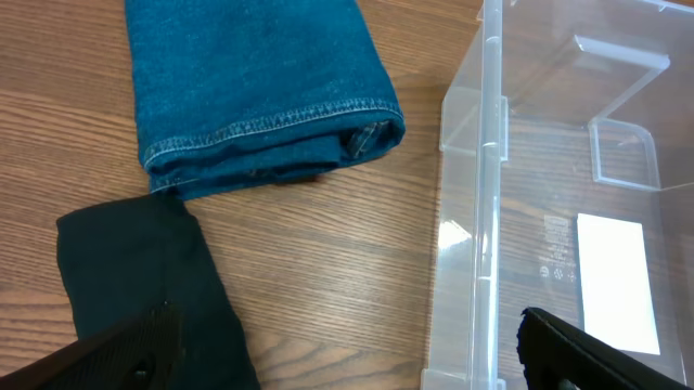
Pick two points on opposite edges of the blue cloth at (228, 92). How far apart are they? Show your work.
Real size ≈ 20.2 cm
Edge pixels: (136, 101), (389, 78)
Size in pixels = √((389 - 136)² + (101 - 78)²) = 254 px
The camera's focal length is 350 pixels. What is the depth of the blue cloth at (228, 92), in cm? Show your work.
Distance = focal length · real size / size in pixels = 350 · 20.2 / 254 = 27.8 cm
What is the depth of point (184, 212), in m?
0.288
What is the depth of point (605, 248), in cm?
34.5
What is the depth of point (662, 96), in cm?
34.7
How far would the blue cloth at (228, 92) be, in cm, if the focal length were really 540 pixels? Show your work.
Distance = focal length · real size / size in pixels = 540 · 20.2 / 254 = 42.9 cm
